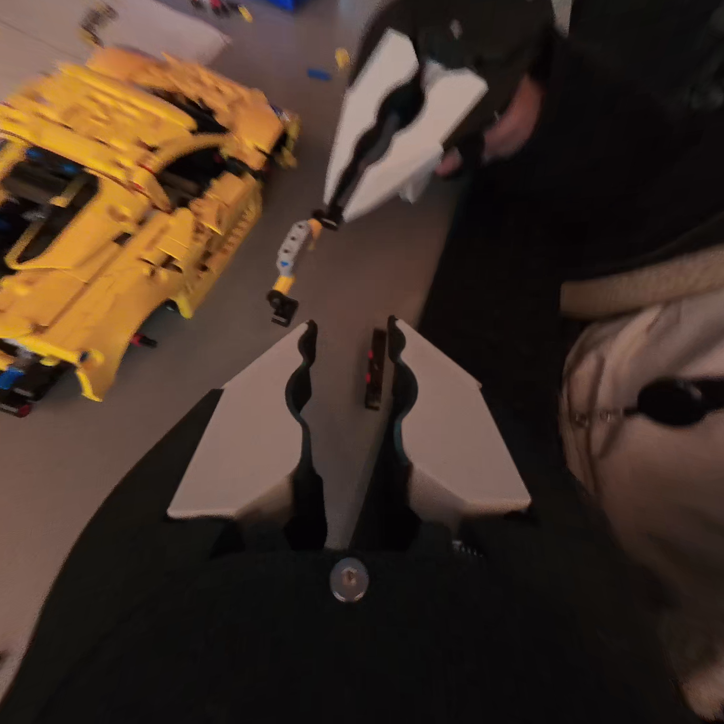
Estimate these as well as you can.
**Question:** What depth does the camera see the surface at <97, 96> at? Answer in a sentence.
**Answer:** From the viewpoint of this photo, the surface at <97, 96> is 15.7 cm away.

**Question:** Depth reading at the partly built yellow Lego car @ <116, 216>? Answer in a sentence.
**Answer:** The partly built yellow Lego car @ <116, 216> has a depth from the camera of 14.8 cm.

**Question:** Depth to the surface at <7, 627>, please. Answer in a sentence.
**Answer:** The surface at <7, 627> lies at roughly 12.7 cm from the camera.

**Question:** Please tell me the depth of the surface at <295, 549> as seen from the camera. Answer in a sentence.
**Answer:** In camera coordinates, the surface at <295, 549> has a depth of 16.4 cm.

**Question:** Looking at this photo, what's the depth of the surface at <317, 87>? Answer in a sentence.
**Answer:** The camera sees the surface at <317, 87> at a depth of 32.9 cm.

**Question:** Give me the depth of the surface at <164, 571>. Answer in a sentence.
**Answer:** The distance between the camera and the surface at <164, 571> comes out to 5.4 cm.

**Question:** Judging from the image, how far is the surface at <7, 627> from the surface at <317, 87>? Answer in a sentence.
**Answer:** Between the surface at <7, 627> and the surface at <317, 87>, the distance is 44.8 cm.

**Question:** The surface at <314, 340> is less than 30 cm from camera, true? (Y/N)
**Answer:** Y

